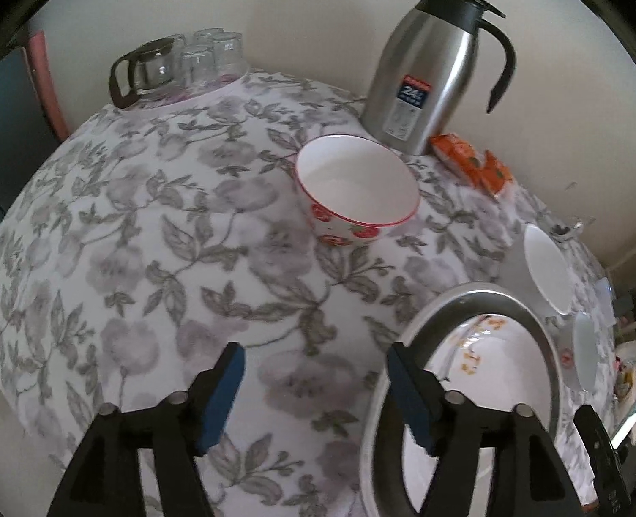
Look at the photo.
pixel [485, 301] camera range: 17.6 cm
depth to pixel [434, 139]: 32.3 cm
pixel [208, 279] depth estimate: 20.9 cm
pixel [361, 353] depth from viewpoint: 20.1 cm
